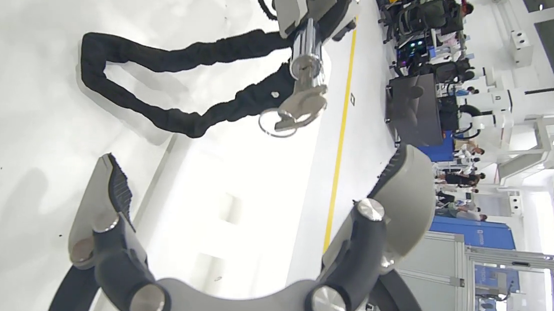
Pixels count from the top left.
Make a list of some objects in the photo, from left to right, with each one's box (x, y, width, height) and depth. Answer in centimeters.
- black office chair: [413, 59, 62, 25]; 353.4 cm
- blue partition panel: [419, 131, 35, 31]; 399.4 cm
- blue partition panel: [430, 216, 85, 34]; 374.4 cm

